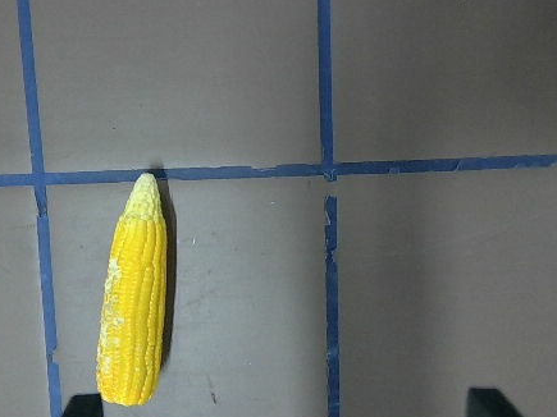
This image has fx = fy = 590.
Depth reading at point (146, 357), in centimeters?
46.1 centimetres
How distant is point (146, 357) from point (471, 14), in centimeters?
36.8 centimetres
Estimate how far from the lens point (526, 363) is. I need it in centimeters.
51.7 centimetres
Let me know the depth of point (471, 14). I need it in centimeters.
46.9 centimetres
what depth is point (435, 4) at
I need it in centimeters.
46.7 centimetres
